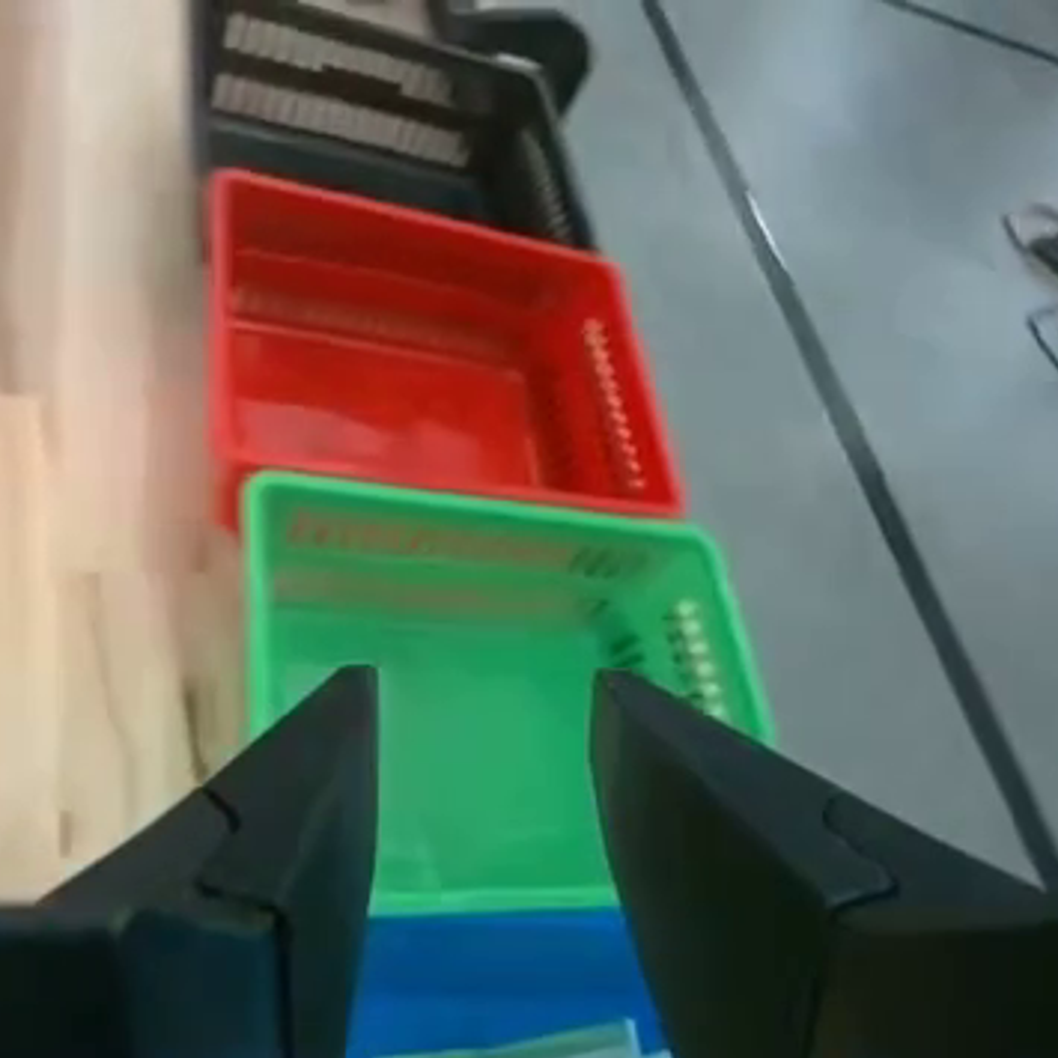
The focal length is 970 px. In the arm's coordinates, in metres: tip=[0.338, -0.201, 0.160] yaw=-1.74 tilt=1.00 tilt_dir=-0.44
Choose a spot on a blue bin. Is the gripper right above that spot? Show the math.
Blue bin: pixel (454, 999)
Where the gripper would land: (178, 967)
Gap right in the image ≈ 0.074 m
Gap up in the image ≈ -0.002 m
Image right, in the arm's axes = (cos(yaw), sin(yaw)) = (cos(-1.74), sin(-1.74)) = (-0.168, -0.986)
Image up, in the arm's axes = (-sin(yaw), cos(yaw)) = (0.986, -0.168)
Move = gap right * image right + gap up * image up = 0.074 * (-0.168, -0.986) + (-0.002) * (0.986, -0.168) = (-0.014, -0.073) m
New position = tip + move = (0.338, -0.201) + (-0.014, -0.073) = (0.324, -0.274) m
Distance to move = sqrt((-0.014)^2 + (-0.073)^2) = 0.074 m
Lined up (within 0.02 m)? 0.074 >= 0.02, so no
